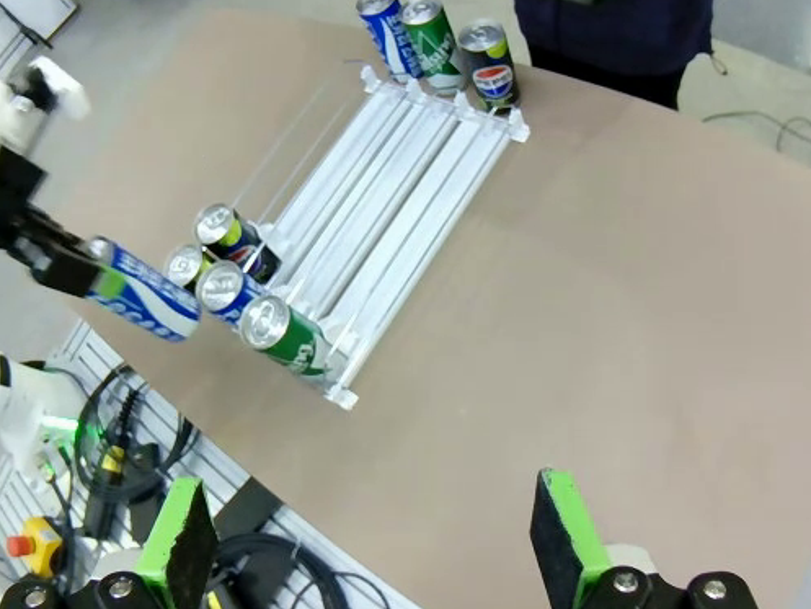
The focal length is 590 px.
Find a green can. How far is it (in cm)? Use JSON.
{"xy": [274, 327], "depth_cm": 51.4}
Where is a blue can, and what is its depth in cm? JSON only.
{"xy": [379, 4], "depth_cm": 64.7}
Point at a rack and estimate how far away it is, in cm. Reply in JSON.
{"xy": [358, 235], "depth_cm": 68.5}
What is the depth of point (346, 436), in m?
0.61
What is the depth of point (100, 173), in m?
0.95
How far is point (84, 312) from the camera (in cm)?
82.7
